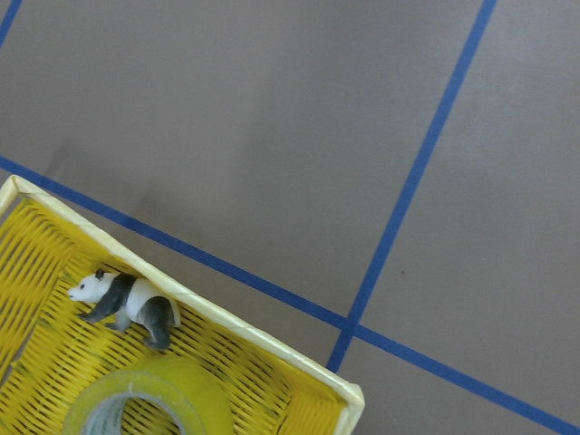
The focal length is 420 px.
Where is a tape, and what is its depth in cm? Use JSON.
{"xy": [169, 381], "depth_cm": 28.6}
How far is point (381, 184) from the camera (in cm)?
34.2
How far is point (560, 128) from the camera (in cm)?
33.1
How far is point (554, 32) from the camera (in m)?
0.34
